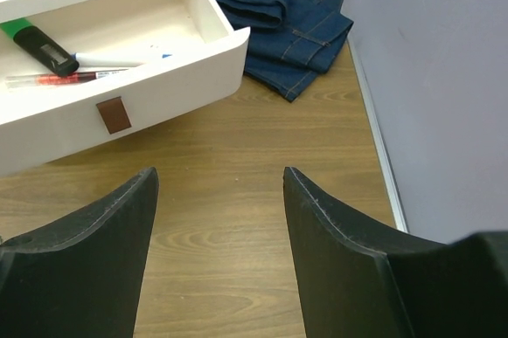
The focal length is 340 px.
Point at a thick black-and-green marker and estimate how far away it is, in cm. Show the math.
Pixel: (22, 31)
Opposite edges: (31, 55), (47, 36)
Size in the image = √((47 - 31)² + (55 - 36)²) = 25 px
Actual size ≈ 2.6 cm
Distance = focal length · actual size / size in the image = 340 · 2.6 / 25 = 35.4 cm
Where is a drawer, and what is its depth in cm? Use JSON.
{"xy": [8, 132], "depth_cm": 25.6}
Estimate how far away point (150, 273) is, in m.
0.408
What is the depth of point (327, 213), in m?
0.092
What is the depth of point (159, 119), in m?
0.330
